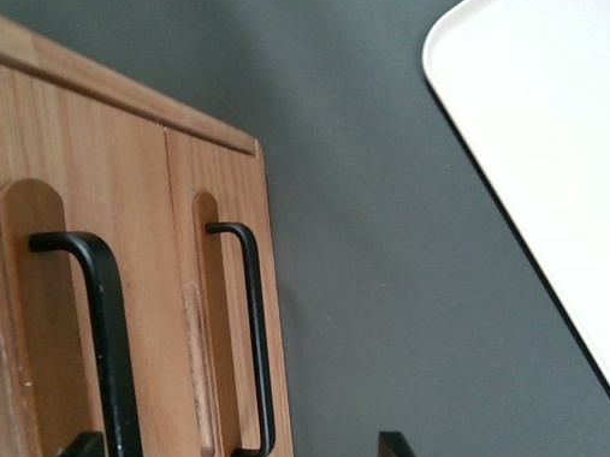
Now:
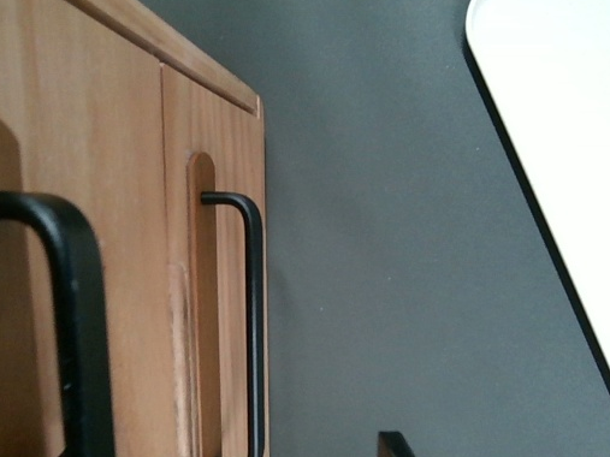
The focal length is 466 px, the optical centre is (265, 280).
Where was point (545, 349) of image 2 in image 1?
[531, 338]
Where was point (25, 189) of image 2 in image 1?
[68, 229]
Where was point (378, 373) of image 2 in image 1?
[383, 372]
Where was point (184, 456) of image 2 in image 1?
[207, 444]
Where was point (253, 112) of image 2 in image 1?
[251, 153]
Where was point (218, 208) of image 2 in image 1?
[222, 236]
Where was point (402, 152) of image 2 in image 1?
[383, 174]
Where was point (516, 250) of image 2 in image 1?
[493, 251]
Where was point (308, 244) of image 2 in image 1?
[310, 262]
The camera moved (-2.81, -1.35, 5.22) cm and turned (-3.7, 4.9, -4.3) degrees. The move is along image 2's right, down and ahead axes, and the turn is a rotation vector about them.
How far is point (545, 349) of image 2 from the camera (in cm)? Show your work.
In image 1: (531, 338)
Lens distortion: small
With the camera's turn undone = (531, 338) rotated by (3.7, -4.9, 4.3) degrees = (475, 323)
Shift in x = 475 - 545 = -70 px
Pixels from centre = 475 - 265 = 210 px
Depth = (focal length * move right - pixels from centre * move ahead) / shift = (466 * (-2.81) - 210 * 5.22) / (-70) = (-1309.46 - 1096.2) / (-70) = -2405.66 / (-70) = 34.4 cm
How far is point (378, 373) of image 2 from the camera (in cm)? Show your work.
In image 1: (383, 372)
Lens distortion: small
With the camera's turn undone = (383, 372) rotated by (3.7, -4.9, 4.3) degrees = (335, 347)
Shift in x = 335 - 378 = -43 px
Pixels from centre = 335 - 265 = 70 px
Depth = (focal length * move right - pixels from centre * move ahead) / shift = (466 * (-2.81) - 70 * 5.22) / (-43) = (-1309.46 - 365.4) / (-43) = -1674.86 / (-43) = 39.0 cm
